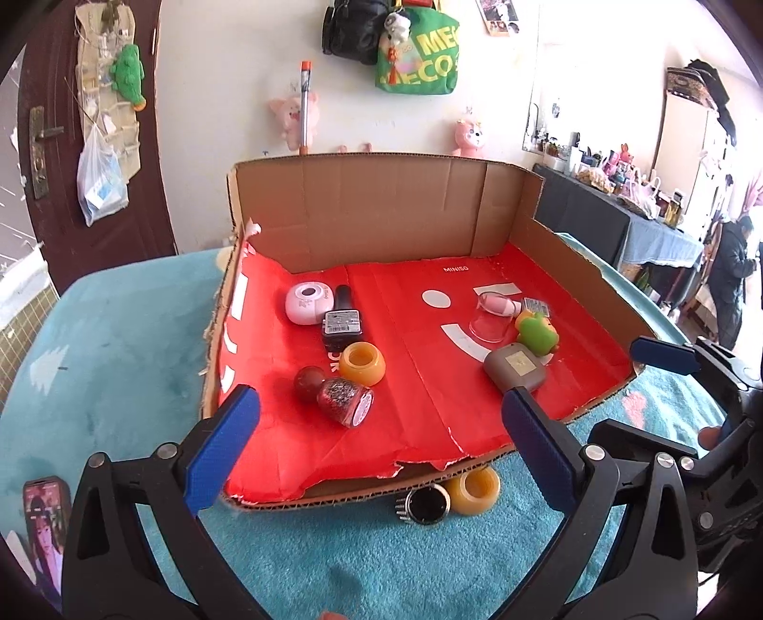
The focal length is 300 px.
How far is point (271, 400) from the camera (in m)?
0.187
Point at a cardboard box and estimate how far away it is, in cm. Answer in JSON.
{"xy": [382, 210], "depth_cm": 32.1}
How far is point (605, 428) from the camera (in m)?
0.085
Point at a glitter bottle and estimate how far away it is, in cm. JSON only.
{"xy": [344, 398], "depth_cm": 18.3}
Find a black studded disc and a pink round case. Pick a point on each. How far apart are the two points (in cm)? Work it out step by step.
Black studded disc: at (425, 507), depth ~ 13.2 cm
Pink round case: at (308, 303), depth ~ 26.0 cm
Gap across the image ~ 14.2 cm
Depth gap = 26.0 - 13.2 = 12.8 cm
Total distance = sqrt(gap across the image**2 + depth gap**2) = sqrt(14.2**2 + 12.8**2) = 19.1 cm
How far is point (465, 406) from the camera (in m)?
0.210
